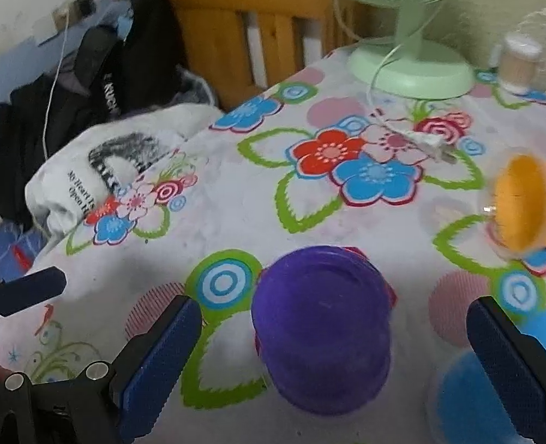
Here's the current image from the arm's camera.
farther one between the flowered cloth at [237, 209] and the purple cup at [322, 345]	flowered cloth
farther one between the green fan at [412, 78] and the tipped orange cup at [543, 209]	green fan
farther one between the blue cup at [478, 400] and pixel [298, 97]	pixel [298, 97]
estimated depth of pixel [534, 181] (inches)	6.9
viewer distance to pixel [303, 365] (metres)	0.112
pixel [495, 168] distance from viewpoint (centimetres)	25.6
